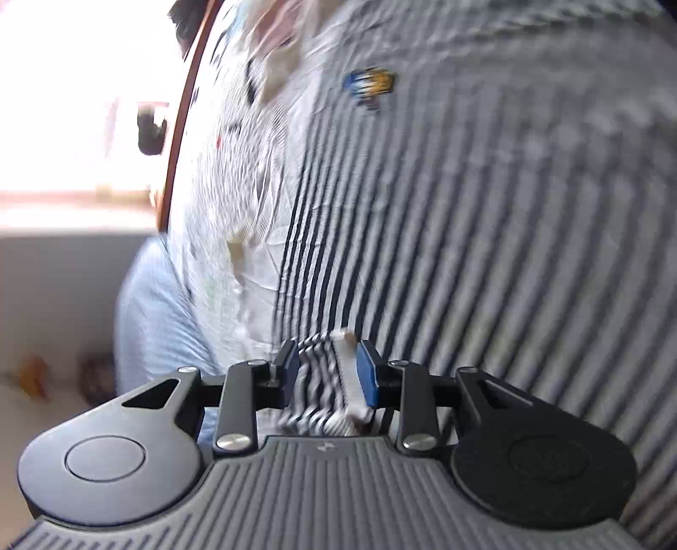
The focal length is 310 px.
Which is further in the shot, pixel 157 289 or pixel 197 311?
pixel 157 289

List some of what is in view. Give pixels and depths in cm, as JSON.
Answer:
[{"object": "striped cuff", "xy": [334, 381], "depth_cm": 17.8}]

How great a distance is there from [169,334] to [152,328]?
2.37 inches

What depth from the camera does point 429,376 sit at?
87mm

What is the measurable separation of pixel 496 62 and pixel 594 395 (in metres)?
0.131

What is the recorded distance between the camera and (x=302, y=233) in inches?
8.60

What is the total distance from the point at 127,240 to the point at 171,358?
1199 millimetres

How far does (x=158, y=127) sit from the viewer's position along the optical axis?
1.698 metres

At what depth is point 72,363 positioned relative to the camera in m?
1.285

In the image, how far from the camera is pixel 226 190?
381mm

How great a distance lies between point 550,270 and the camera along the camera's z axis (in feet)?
0.289

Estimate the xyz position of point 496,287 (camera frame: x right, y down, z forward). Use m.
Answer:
(0.060, 0.001, 0.106)

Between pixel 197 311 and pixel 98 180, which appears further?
pixel 98 180

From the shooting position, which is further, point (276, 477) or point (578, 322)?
point (578, 322)

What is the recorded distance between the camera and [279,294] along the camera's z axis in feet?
0.824

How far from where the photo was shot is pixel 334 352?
0.596 feet

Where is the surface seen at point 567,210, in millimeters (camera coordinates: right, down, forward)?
(77, -25, 81)

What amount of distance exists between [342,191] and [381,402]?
129mm
